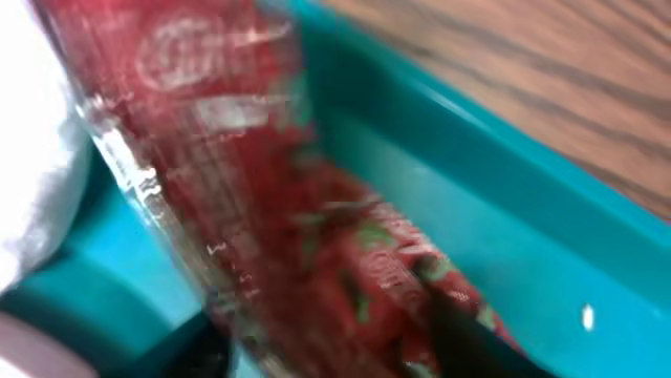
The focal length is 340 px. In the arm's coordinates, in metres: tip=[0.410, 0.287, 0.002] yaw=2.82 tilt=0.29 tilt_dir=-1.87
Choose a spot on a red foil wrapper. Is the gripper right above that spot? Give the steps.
Red foil wrapper: at (316, 231)
Spot straight below the gripper: (331, 312)
Offset right in the image ≈ -0.003 m
Offset up in the image ≈ 0.026 m
Image right, in the arm's axes = (cos(yaw), sin(yaw)) = (cos(2.82), sin(2.82)) = (-0.949, 0.316)
Image up, in the arm's axes = (-sin(yaw), cos(yaw)) = (-0.316, -0.949)
Move = offset right * image right + offset up * image up = -0.003 * (-0.949, 0.316) + 0.026 * (-0.316, -0.949) = (-0.005, -0.026) m
Goal = tip + move = (0.410, 0.287) + (-0.005, -0.026) = (0.405, 0.261) m
Length of the move = sqrt((-0.005)^2 + (-0.026)^2) = 0.026 m
Lined up (within 0.02 m)? 0.026 >= 0.02, so no
